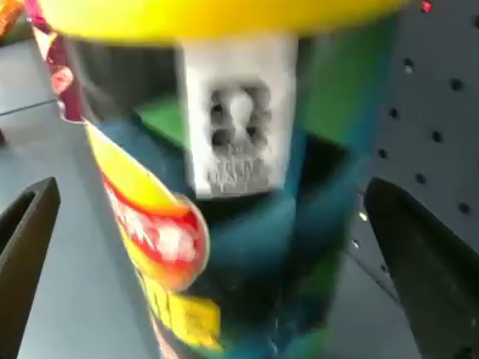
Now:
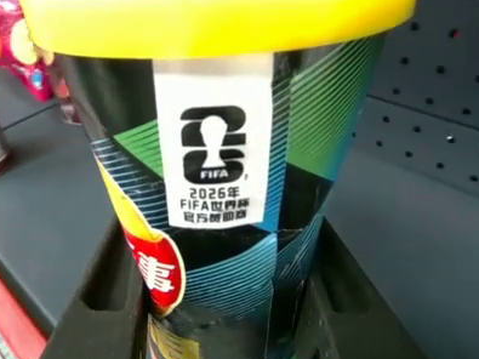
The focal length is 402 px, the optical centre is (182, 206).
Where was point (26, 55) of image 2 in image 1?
hidden
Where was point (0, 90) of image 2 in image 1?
[33, 74]
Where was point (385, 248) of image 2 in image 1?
hidden
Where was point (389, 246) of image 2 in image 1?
hidden
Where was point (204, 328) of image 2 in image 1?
on the gripper
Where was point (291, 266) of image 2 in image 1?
on the gripper
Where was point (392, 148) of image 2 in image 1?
hidden
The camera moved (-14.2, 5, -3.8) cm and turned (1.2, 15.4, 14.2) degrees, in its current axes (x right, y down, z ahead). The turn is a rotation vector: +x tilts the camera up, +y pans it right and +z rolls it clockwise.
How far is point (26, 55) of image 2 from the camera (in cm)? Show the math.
In image 1: hidden, so can't triangulate
Estimated depth ~ 46.6 cm
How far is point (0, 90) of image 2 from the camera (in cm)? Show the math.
In image 1: (33, 74)
Lens distortion: small
Without the rotation = (33, 74) rotated by (-1.2, -15.4, -14.2) degrees = (-138, 124)
Shift in x = -138 - 0 = -138 px
Pixels from centre = -138 - 182 = -320 px
Depth = (focal length * move right - pixels from centre * move ahead) / shift = (402 * (-14.2) - (-320) * (-3.8)) / (-138) = (-5708.4 - 1216) / (-138) = -6924.4 / (-138) = 50.2 cm
